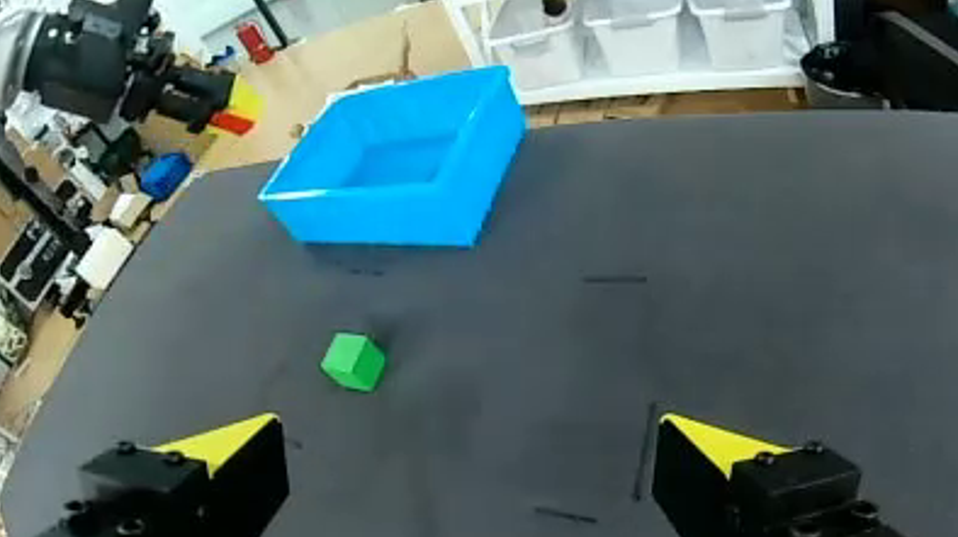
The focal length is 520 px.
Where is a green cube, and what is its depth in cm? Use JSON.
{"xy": [353, 365], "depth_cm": 34.0}
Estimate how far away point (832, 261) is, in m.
0.28
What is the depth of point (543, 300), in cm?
35.4
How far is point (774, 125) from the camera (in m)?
0.38
